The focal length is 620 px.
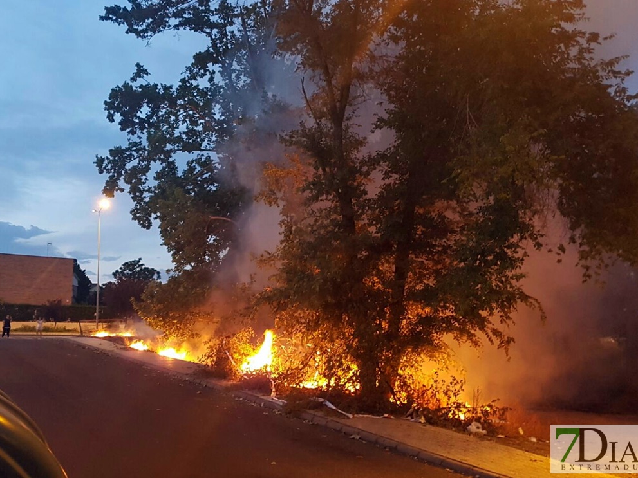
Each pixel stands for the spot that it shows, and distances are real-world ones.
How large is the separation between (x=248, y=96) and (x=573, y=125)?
52.6 ft

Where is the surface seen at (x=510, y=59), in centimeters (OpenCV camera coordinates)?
(293, -274, 951)

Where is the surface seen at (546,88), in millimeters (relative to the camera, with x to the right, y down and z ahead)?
(3570, -2367, 9798)

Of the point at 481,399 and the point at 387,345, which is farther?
the point at 481,399

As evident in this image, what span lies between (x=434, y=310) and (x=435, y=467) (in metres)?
3.14

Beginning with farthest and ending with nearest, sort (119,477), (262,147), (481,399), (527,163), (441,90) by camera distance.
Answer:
(262,147)
(481,399)
(441,90)
(527,163)
(119,477)

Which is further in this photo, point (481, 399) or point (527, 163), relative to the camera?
point (481, 399)

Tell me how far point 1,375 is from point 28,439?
1521 centimetres

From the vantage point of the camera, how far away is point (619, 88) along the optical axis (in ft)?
32.3

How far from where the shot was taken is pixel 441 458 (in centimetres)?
812

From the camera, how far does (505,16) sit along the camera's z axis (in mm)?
9538

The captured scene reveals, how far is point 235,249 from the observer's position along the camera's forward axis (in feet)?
72.4

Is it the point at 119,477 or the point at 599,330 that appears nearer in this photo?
the point at 119,477

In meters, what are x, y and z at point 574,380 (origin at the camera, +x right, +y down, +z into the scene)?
(8.43, 4.67, 20.58)

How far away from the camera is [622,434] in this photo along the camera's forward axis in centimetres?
973

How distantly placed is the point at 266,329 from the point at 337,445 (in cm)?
749

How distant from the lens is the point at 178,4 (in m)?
23.6

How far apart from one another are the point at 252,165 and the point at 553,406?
1176cm

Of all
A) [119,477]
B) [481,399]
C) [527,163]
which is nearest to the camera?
[119,477]

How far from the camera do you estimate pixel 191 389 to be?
48.0 ft

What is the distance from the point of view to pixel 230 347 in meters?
16.3

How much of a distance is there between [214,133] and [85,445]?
57.3ft

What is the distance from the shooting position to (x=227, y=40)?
25141 millimetres
